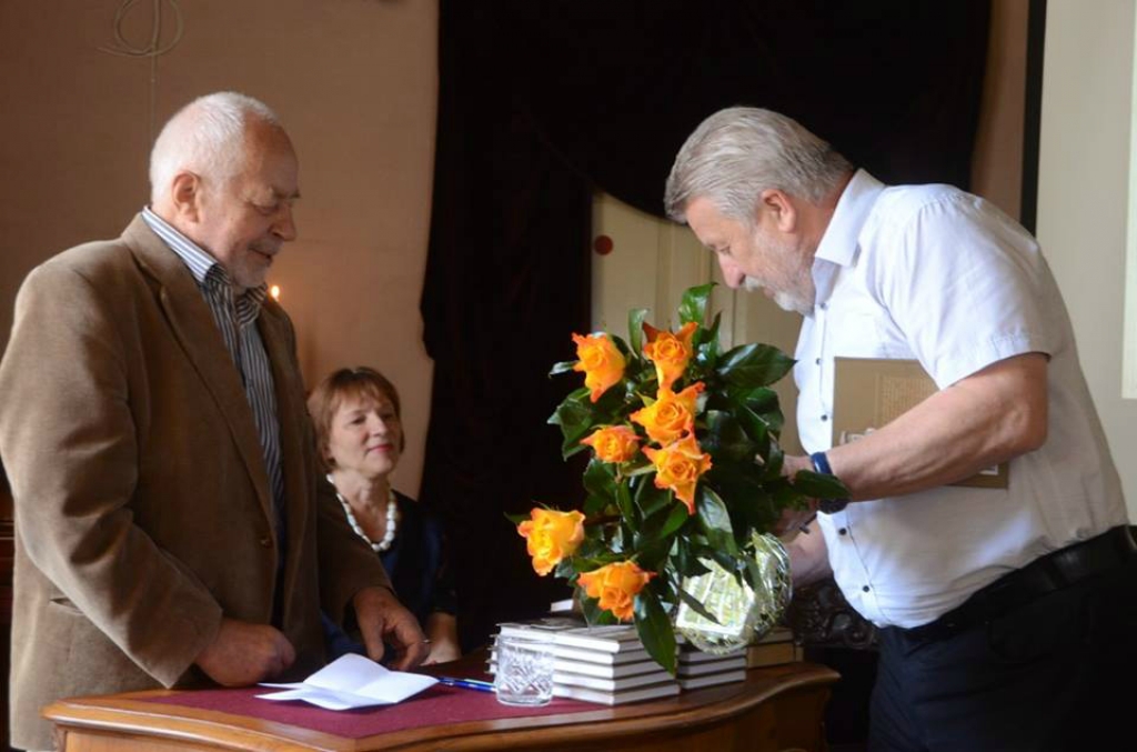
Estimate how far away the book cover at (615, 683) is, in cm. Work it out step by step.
Opposite edges: (553, 681), (674, 678)
Actual span ≈ 17.4 cm
Apparent span = √((674 − 553)² + (681 − 678)²) = 121 px
Focal length ≈ 1440 px
Depth = focal length × actual span / apparent span = 1440 × 17.4 / 121 = 207.1 cm
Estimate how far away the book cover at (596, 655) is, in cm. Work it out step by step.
Opposite edges: (553, 655), (649, 656)
Actual span ≈ 13.7 cm
Apparent span = √((649 − 553)² + (656 − 655)²) = 96 px
Depth = focal length × actual span / apparent span = 1440 × 13.7 / 96 = 205.5 cm
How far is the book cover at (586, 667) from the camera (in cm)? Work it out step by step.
Opposite edges: (490, 666), (663, 669)
Actual span ≈ 24.9 cm
Apparent span = √((663 − 490)² + (669 − 666)²) = 173 px
Depth = focal length × actual span / apparent span = 1440 × 24.9 / 173 = 207.3 cm
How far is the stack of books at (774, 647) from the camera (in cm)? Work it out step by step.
Opposite edges: (746, 650), (802, 650)
Actual span ≈ 9.7 cm
Apparent span = 802 − 746 = 56 px
Depth = focal length × actual span / apparent span = 1440 × 9.7 / 56 = 249.4 cm
